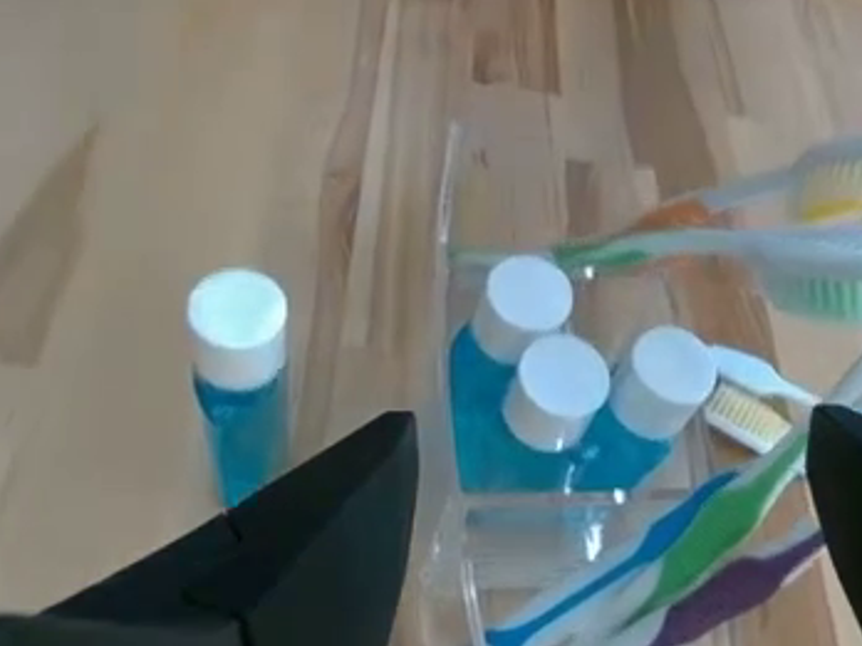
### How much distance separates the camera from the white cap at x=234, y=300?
18.6 cm

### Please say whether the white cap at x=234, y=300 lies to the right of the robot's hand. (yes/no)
no

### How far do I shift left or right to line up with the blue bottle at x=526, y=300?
left: 1.7 cm

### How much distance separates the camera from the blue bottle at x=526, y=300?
20.0 cm

